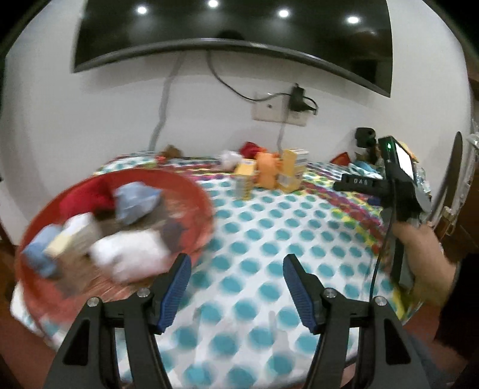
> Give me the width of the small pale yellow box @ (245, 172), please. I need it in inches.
1.3 inches
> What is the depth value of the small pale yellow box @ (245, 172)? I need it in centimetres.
31.4 centimetres
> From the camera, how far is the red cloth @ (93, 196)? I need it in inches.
8.9 inches
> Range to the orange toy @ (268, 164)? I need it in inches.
13.5 inches
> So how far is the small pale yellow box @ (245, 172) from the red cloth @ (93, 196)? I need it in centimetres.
25.9 centimetres
